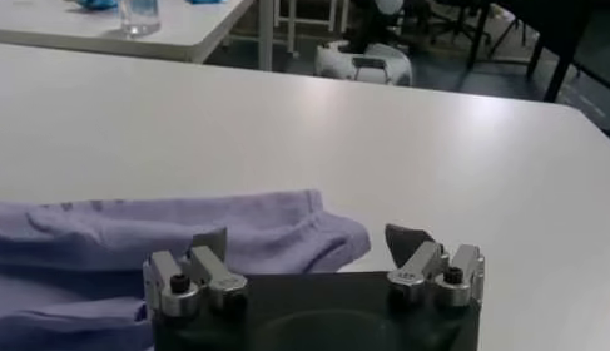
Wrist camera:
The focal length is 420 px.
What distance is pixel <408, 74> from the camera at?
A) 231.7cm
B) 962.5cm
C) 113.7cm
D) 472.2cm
A
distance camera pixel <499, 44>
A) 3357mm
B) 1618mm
A
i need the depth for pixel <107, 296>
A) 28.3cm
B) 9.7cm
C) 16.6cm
A
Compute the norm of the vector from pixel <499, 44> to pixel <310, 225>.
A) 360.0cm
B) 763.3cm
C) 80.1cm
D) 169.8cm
A
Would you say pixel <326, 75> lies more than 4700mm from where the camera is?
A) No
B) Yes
A
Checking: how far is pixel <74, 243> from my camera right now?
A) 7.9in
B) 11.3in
B
